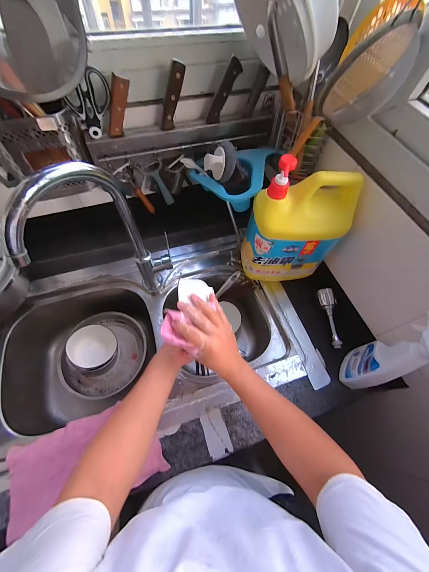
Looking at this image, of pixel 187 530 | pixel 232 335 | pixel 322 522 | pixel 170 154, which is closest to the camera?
pixel 187 530

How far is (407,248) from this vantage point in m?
0.428

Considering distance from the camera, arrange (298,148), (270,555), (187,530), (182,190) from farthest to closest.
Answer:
(182,190)
(298,148)
(187,530)
(270,555)

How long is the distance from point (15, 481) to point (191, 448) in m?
0.325

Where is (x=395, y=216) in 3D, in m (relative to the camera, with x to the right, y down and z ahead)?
(0.336, -0.130, 0.428)

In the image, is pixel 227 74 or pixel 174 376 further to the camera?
pixel 227 74

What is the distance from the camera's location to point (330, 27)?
390 mm

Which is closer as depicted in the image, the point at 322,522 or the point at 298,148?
the point at 322,522

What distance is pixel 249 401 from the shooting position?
371 millimetres

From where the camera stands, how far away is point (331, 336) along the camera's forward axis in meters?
0.590

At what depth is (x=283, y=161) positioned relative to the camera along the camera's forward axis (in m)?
0.397

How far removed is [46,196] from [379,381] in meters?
0.791

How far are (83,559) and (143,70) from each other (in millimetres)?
751

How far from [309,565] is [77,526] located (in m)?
0.223

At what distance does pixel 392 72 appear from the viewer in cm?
39.9

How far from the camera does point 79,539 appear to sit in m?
0.223

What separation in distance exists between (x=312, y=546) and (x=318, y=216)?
479 mm

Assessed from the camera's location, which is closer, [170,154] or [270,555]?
[270,555]

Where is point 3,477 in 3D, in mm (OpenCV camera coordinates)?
(-396, 360, 433)

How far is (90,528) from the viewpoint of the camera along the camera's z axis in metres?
0.234

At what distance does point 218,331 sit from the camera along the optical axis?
1.278 feet

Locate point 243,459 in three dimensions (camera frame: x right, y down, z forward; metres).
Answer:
(0.068, 0.401, 0.533)

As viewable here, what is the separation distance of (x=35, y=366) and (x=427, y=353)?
2.845 feet
